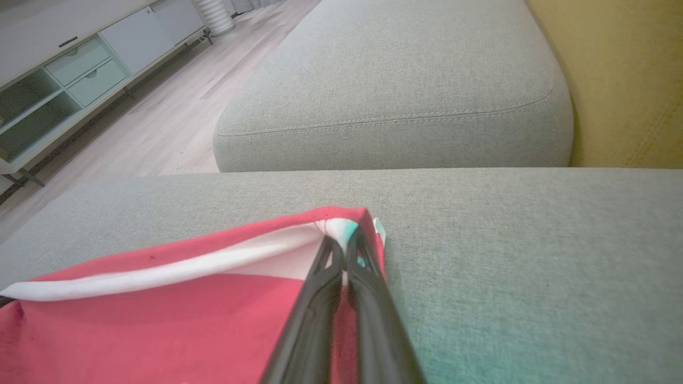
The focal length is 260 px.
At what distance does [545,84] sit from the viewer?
11.81 inches

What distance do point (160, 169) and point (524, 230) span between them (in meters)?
1.389

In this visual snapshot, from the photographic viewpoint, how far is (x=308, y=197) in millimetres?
225

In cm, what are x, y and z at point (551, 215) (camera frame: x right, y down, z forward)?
(12.7, 0.1, 15.6)

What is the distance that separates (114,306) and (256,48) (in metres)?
2.309

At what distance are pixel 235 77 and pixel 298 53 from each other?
1.476 m

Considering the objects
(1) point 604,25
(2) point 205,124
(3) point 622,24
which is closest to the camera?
(3) point 622,24

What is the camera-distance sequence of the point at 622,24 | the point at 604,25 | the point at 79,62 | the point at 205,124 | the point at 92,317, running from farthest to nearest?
the point at 79,62, the point at 205,124, the point at 604,25, the point at 622,24, the point at 92,317

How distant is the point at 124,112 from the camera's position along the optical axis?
6.289 ft

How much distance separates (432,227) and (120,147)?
6.340ft

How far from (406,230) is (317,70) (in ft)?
1.176

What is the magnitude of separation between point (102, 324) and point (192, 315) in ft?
0.241

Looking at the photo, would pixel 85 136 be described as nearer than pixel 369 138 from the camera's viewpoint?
No

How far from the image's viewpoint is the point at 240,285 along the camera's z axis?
15.7 cm

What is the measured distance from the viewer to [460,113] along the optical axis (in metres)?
0.310

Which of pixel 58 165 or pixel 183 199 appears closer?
pixel 183 199

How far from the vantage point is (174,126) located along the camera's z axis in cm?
145.0

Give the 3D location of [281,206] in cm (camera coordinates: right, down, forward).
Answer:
(-5.1, -0.6, 22.5)

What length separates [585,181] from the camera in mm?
173

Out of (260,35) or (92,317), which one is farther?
(260,35)

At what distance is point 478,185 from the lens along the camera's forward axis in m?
0.189

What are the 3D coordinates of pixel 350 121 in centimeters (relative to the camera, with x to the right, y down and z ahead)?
(1.3, -12.4, 35.7)

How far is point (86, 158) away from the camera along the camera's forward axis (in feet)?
5.119
